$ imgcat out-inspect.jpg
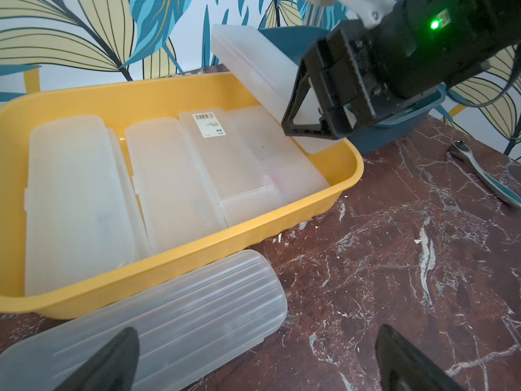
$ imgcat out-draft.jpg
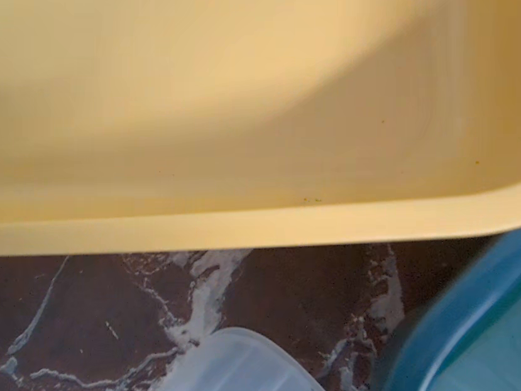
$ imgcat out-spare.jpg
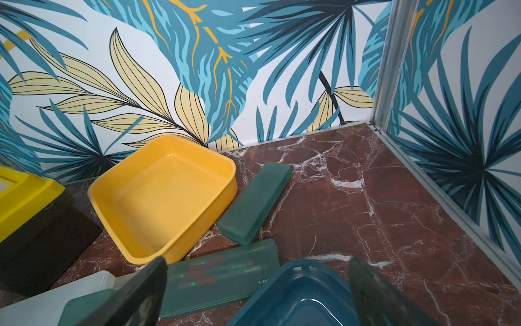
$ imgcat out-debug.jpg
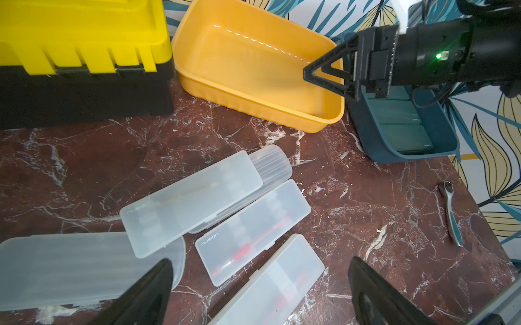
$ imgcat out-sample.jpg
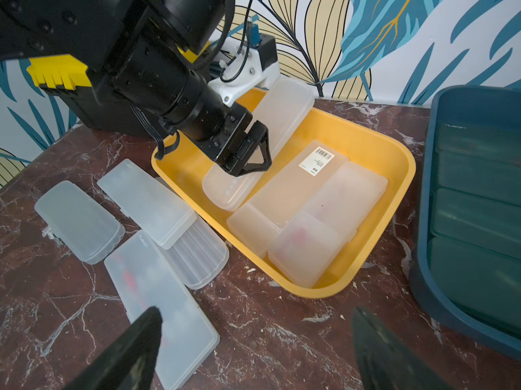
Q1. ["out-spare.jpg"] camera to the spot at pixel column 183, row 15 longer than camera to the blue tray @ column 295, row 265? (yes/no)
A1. yes

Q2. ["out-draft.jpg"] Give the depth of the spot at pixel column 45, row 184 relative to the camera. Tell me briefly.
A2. It's about 170 mm away.

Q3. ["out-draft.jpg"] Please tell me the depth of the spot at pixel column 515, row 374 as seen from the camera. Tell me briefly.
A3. It's roughly 140 mm from the lens.

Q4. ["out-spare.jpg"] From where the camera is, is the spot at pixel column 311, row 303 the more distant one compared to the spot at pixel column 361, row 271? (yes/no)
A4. yes

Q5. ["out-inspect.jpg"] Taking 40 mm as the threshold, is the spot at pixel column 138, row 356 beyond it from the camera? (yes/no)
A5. yes

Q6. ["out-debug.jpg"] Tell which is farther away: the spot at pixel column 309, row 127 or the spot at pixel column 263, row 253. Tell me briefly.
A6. The spot at pixel column 309, row 127 sits farther back.

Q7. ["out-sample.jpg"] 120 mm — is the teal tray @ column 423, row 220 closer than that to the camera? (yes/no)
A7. no

